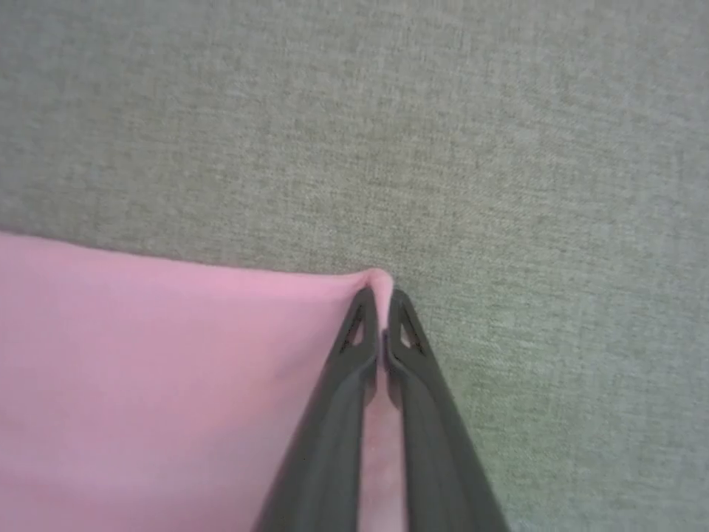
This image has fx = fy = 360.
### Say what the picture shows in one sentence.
A dark two-fingered gripper pinches the corner of a piece of smooth pink cloth over a grey woven surface.

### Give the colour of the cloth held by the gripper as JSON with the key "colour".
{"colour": "pink"}

### Looking at this photo, what's the depth of the garment located at [117, 384] (m)?
0.097

### I want to know how far the spot at pixel [680, 376] is from the camera. [m]
0.099

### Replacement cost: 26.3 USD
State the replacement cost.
26.3 USD

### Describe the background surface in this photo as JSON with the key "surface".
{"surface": "grey woven fabric"}

